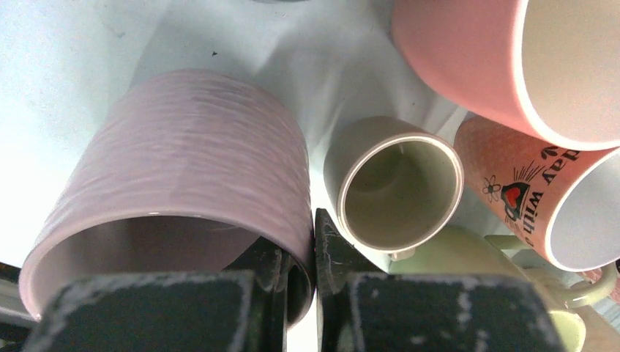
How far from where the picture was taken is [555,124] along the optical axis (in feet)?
0.320

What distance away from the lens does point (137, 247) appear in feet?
0.450

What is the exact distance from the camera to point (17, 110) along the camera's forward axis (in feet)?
0.502

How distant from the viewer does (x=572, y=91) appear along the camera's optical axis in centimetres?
11.7

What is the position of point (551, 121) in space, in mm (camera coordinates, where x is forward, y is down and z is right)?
(98, -17, 77)

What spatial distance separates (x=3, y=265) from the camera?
7.30 inches

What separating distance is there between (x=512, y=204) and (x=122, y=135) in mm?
169

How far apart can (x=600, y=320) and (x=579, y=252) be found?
0.436ft

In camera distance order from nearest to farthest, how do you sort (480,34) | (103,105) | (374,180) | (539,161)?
1. (480,34)
2. (539,161)
3. (103,105)
4. (374,180)

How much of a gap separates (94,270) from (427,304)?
13.0cm

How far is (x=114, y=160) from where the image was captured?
8.9 cm

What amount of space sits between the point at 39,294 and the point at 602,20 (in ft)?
0.704

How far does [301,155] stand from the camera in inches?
5.08

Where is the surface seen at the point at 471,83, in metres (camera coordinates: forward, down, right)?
(0.102, -0.030, 0.053)

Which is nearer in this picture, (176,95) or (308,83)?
(176,95)

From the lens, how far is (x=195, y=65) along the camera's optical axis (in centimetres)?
16.0

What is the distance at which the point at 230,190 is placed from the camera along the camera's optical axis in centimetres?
8.7

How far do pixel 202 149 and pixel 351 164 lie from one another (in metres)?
0.066

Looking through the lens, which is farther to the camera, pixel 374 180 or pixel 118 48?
pixel 374 180

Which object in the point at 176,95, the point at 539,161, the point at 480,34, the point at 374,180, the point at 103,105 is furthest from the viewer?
the point at 374,180

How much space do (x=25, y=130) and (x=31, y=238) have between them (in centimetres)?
6.6

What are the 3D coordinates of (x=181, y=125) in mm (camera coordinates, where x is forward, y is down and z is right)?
(99, -16, -40)

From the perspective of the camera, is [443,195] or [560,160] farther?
[443,195]
